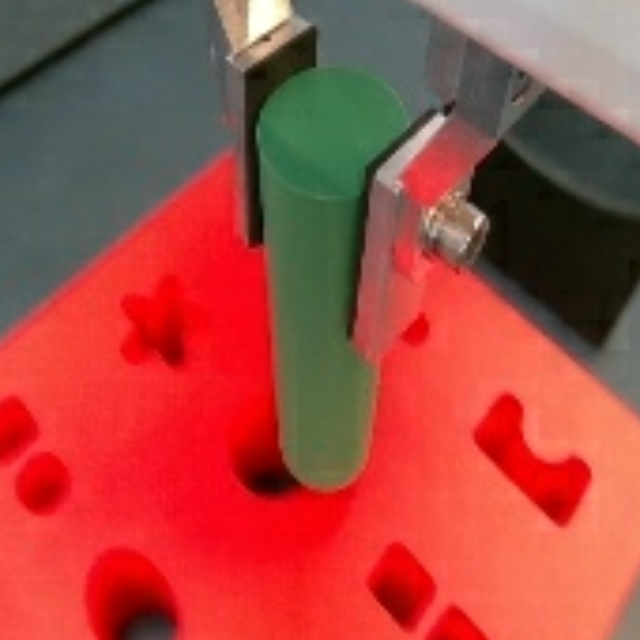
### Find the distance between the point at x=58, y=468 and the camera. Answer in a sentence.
By my estimate, the point at x=58, y=468 is 21.7 cm from the camera.

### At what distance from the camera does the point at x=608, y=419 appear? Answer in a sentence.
The estimated depth of the point at x=608, y=419 from the camera is 23.9 cm.

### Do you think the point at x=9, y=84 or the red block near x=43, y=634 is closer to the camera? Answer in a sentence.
In this photo, of the point at x=9, y=84 and the red block near x=43, y=634, the one closer to the camera is the red block near x=43, y=634.

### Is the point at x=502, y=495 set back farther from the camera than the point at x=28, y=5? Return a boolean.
False

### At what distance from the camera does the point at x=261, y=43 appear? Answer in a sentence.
The point at x=261, y=43 lies at roughly 13.0 cm from the camera.

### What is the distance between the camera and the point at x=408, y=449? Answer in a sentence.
The estimated depth of the point at x=408, y=449 from the camera is 22.7 cm.

